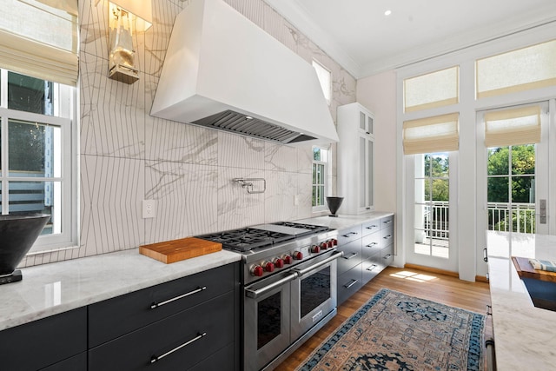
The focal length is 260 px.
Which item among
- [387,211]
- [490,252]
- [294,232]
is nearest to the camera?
[490,252]

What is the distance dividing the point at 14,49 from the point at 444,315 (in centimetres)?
360

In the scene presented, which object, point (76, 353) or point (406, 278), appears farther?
point (406, 278)

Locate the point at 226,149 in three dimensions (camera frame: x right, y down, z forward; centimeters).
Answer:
(-44, -30, 222)

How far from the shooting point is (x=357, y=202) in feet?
11.8

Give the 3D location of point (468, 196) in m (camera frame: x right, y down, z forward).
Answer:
(2.50, 0.15, 3.44)

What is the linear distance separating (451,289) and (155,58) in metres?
3.85

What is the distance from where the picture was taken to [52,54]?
51.8 inches

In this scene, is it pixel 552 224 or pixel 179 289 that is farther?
pixel 552 224

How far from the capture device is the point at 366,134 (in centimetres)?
391

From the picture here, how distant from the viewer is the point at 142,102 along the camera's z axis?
1.69 meters

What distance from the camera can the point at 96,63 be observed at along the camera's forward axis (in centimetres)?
149

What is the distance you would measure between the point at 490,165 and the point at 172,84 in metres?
3.85

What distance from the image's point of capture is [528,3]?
2.86 m

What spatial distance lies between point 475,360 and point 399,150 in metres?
2.78

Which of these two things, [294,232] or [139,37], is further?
[294,232]

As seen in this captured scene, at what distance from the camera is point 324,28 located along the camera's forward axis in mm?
3273

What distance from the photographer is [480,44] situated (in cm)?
335

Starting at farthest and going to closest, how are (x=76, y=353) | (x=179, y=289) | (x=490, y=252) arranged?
(x=490, y=252) > (x=179, y=289) > (x=76, y=353)

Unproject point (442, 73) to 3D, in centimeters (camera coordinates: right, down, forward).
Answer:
(231, -158, 368)

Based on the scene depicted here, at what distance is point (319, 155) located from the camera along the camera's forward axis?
355cm

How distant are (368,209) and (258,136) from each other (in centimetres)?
233

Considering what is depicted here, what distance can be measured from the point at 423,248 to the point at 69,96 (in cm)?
433
